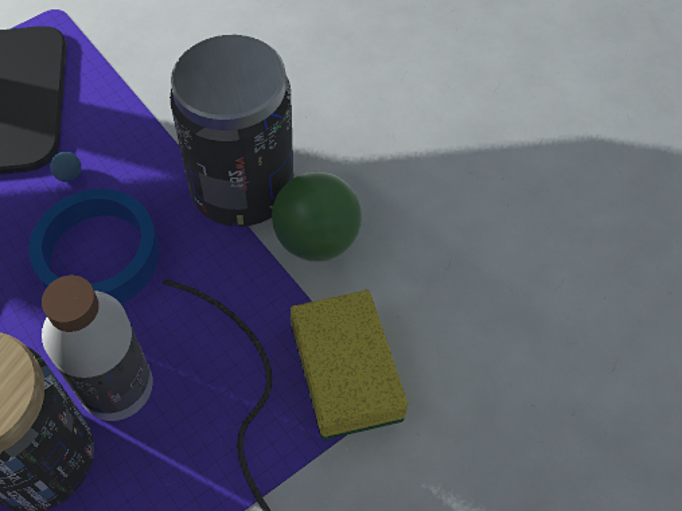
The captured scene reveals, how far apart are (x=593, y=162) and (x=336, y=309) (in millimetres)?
260

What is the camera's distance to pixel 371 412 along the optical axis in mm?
515

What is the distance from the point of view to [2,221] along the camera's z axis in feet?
2.014

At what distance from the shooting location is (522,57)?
72.1 centimetres

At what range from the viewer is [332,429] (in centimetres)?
51.9

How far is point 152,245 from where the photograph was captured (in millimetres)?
579

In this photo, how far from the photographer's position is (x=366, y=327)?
21.47 inches

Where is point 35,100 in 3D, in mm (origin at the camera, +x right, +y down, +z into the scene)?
(-269, -137, 668)

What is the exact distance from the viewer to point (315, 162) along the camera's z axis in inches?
25.78

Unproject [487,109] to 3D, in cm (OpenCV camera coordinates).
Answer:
(12.4, -12.5, 68.9)

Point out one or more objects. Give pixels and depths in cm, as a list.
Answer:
- bottle (94, 348): 45.1 cm
- sponge (347, 365): 53.1 cm

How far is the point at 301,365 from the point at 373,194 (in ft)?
0.526

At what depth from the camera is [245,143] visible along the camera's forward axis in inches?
20.71
